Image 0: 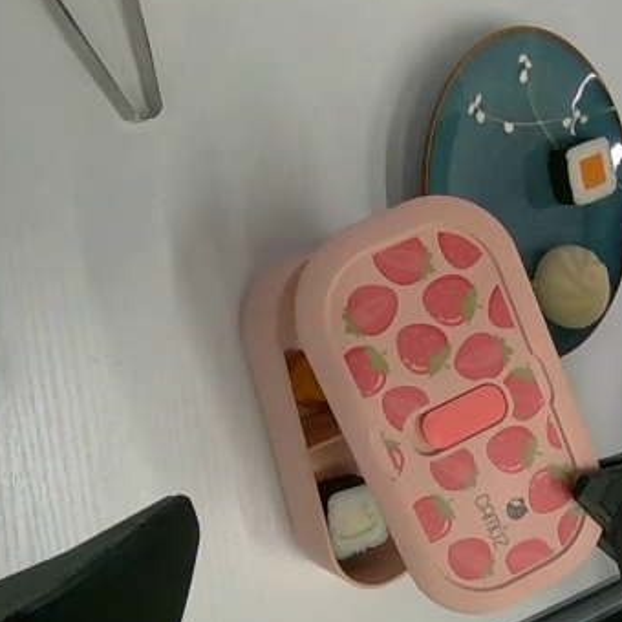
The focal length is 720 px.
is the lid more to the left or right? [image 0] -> right
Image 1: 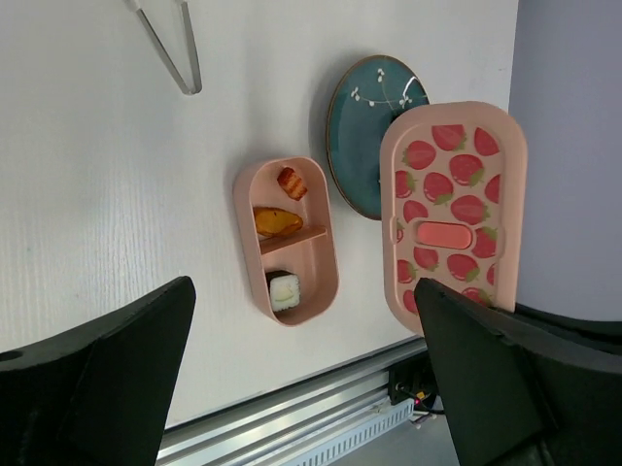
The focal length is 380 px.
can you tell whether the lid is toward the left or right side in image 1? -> right
